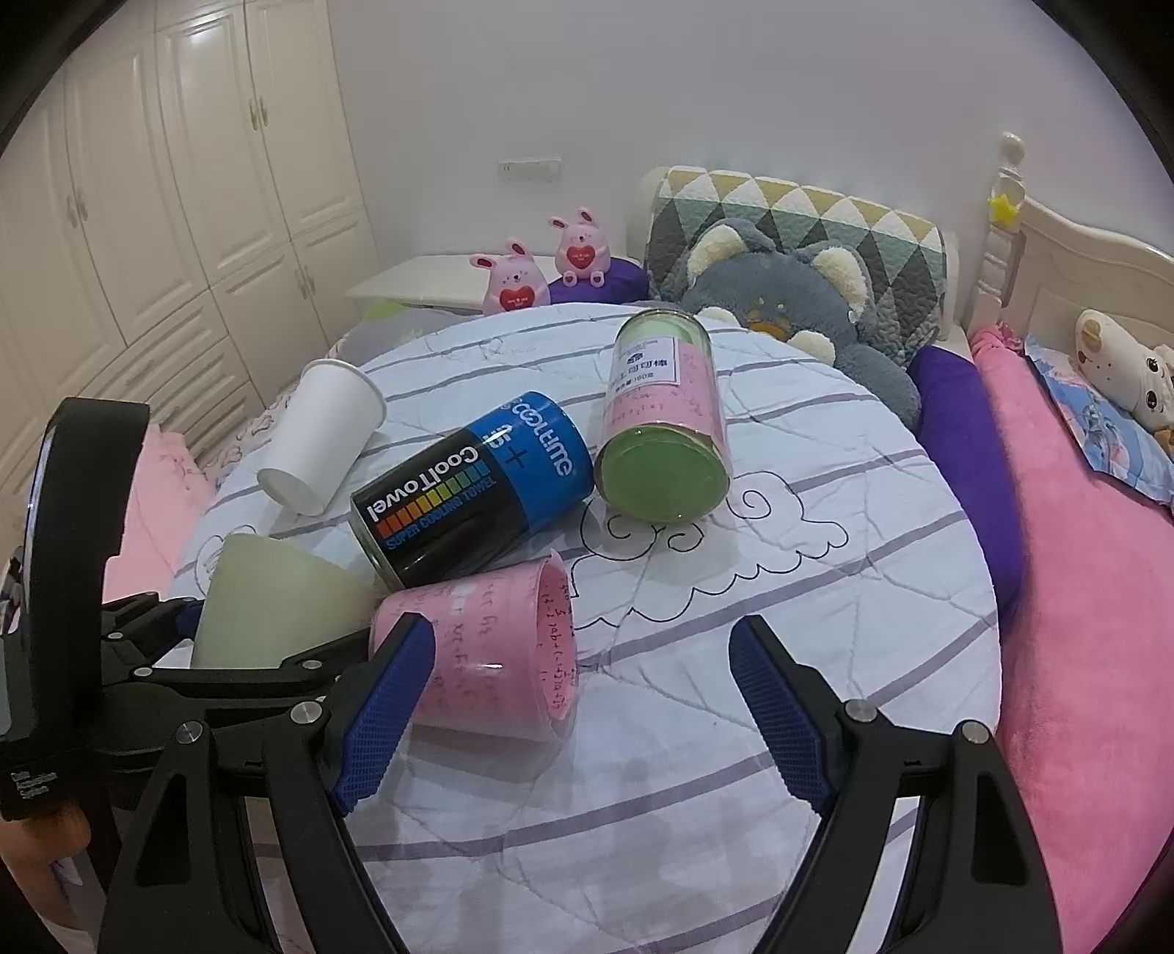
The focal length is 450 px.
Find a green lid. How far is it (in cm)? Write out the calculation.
Location: (658, 475)
Edge pixels: (599, 473), (728, 473)
Apparent span = 728 - 599 = 129 px
Actual span: about 6.0 cm
Depth = focal length * actual span / apparent span = 450 * 6.0 / 129 = 20.9 cm
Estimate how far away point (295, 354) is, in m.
1.554
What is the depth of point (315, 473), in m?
0.234
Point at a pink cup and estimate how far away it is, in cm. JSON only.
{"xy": [503, 674], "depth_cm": 13.3}
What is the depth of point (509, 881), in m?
0.120
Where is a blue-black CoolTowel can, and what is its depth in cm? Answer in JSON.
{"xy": [438, 518], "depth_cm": 18.1}
